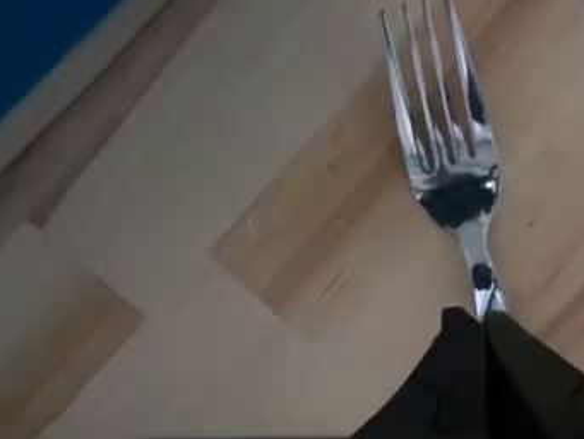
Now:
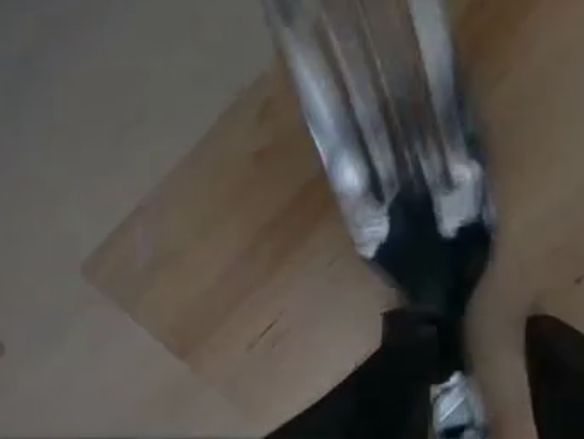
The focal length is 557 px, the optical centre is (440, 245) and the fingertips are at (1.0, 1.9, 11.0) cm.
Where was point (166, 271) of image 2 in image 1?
[268, 247]
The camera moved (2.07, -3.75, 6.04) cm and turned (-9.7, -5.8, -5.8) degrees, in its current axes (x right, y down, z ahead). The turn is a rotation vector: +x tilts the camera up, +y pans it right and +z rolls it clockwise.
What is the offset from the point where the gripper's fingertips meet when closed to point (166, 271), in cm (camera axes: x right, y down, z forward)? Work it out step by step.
In image 1: (268, 247)
Lens distortion: small
Corrected for the turn = (268, 247) rotated by (9.7, 5.8, 5.8) degrees = (331, 139)
Disparity in x = 331 - 166 = 165 px
Pixels from centre = 331 - 440 = -109 px
Depth = (focal length * move right - pixels from centre * move ahead) / disparity = (557 * 2.07 - (-109) * 6.04) / 165 = (1152.99 - (-658.36)) / 165 = 1811.35 / 165 = 11.0 cm
Right of the camera = (x - centre x) * depth / focal length = (166 - 440) * 11.0 / 557 = -5.4 cm
Down from the camera = (y - centre y) * depth / focal length = (271 - 245) * 11.0 / 557 = 0.5 cm
From the fingertips = (right, down, depth) - fingertips = (-5.4, 0.5, 11.0) - (1.0, 1.9, 11.0) = (-6.4, -1.4, 0.0) cm
Would closing now pinch that exact spot? no
